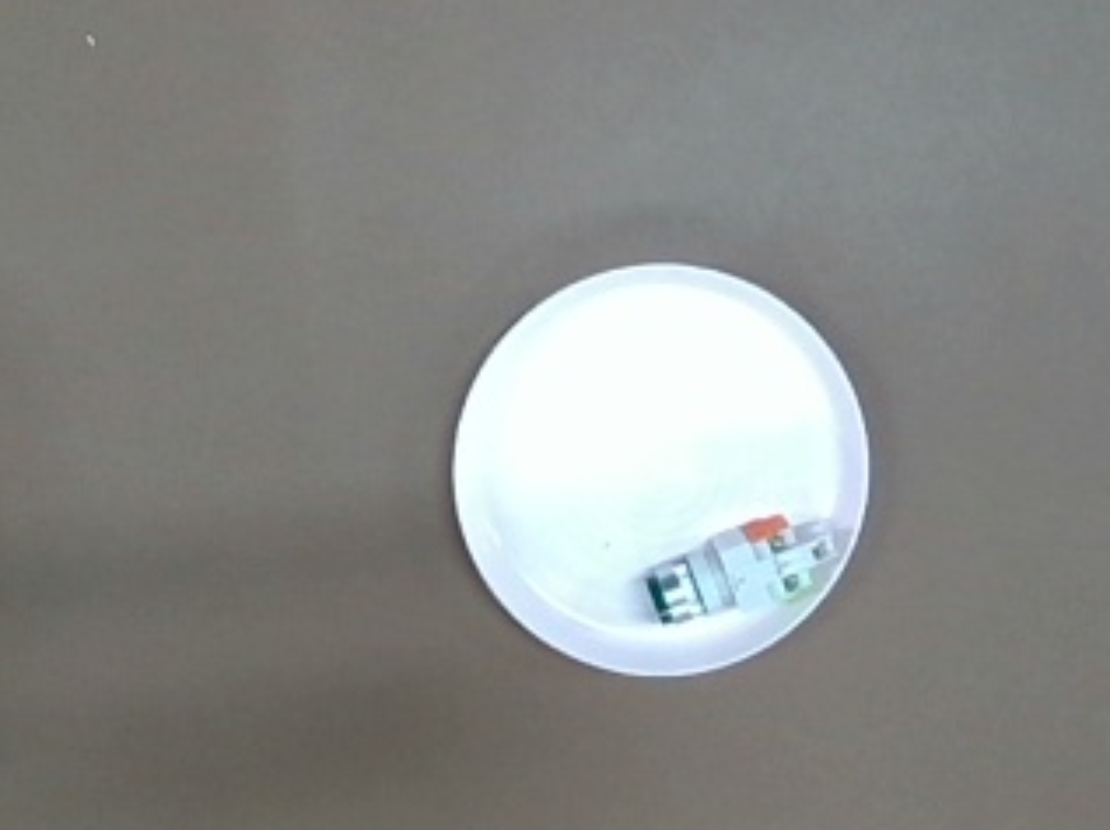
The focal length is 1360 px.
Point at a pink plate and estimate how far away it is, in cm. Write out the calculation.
Location: (611, 418)
Edge pixels: (513, 618), (808, 324)
Span in the image = sqrt((808 - 513)**2 + (618 - 324)**2) = 416 px
True span ~ 18.7 cm
Distance from the camera = focal length * true span / span in the image = 1360 * 18.7 / 416 = 61.1 cm
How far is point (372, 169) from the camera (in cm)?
61.1
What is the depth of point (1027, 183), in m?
0.605
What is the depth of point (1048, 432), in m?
0.615
